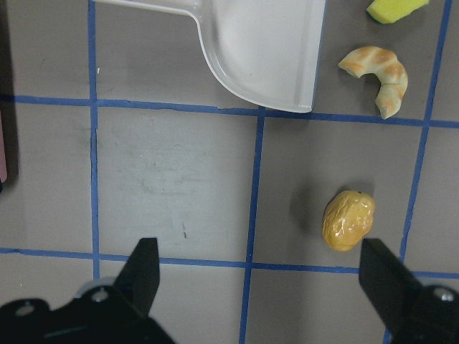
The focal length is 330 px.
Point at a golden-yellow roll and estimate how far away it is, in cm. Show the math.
Pixel: (349, 221)
Opposite edges: (340, 251), (355, 191)
Size in the image = sqrt((355 - 340)^2 + (251 - 191)^2) = 62 px
Physical size ≈ 8.6 cm
Distance from the camera = focal length * physical size / size in the image = 330 * 8.6 / 62 = 45.8 cm
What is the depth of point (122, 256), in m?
0.500
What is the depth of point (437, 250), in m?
0.503
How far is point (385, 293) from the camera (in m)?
0.121
